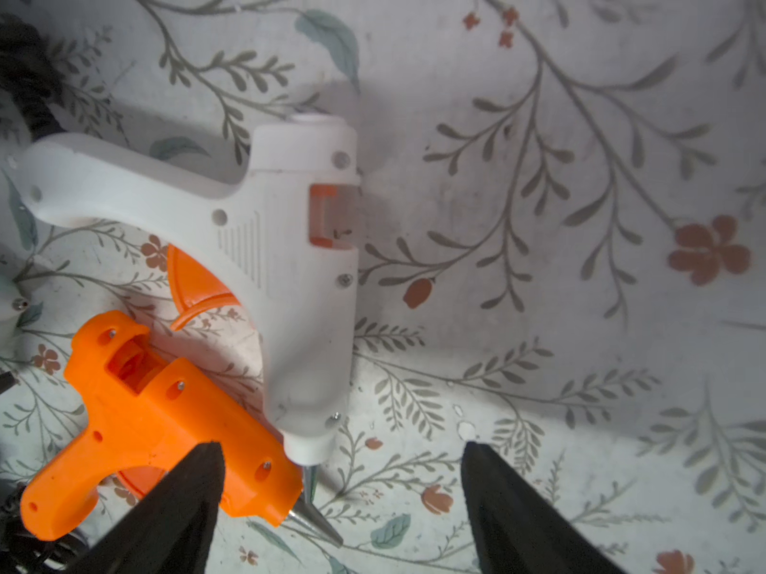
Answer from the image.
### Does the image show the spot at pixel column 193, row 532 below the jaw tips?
Yes.

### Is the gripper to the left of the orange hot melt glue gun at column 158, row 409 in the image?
No.

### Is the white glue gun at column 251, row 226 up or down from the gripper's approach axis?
Up.

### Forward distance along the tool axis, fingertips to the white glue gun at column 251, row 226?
28 mm.

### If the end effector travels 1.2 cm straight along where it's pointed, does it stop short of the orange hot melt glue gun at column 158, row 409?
Yes.

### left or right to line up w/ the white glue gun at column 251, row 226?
Left.

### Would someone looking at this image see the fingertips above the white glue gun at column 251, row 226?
No.

